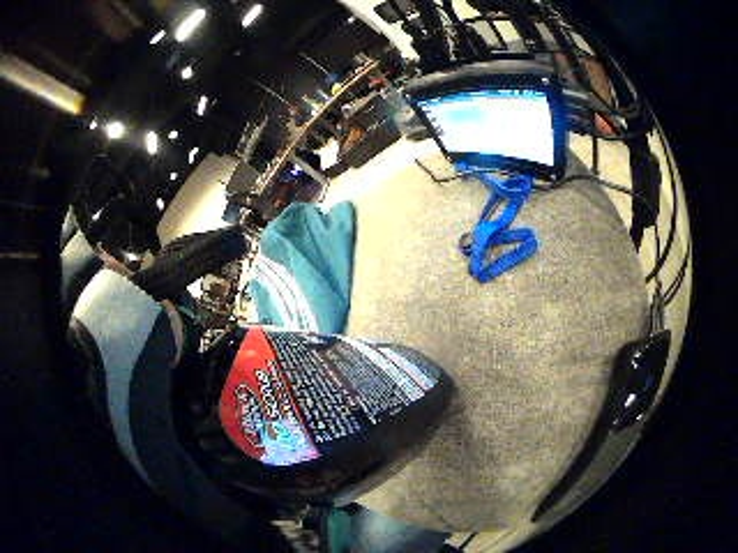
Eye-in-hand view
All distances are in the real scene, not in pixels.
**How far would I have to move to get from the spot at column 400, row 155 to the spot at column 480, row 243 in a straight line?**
140.6 cm

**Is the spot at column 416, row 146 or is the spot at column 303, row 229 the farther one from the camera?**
the spot at column 416, row 146

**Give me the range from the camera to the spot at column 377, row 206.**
24.6 cm

